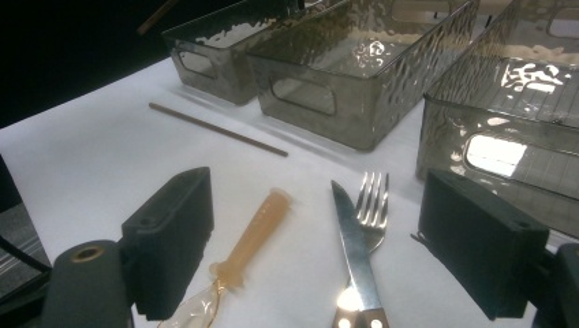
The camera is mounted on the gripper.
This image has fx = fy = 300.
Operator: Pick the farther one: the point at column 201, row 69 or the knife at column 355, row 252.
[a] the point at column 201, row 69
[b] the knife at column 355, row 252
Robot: a
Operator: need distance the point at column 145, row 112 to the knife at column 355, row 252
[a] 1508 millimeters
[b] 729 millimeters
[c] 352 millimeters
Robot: c
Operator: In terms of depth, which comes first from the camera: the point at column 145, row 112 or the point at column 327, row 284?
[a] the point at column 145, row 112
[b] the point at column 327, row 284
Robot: b
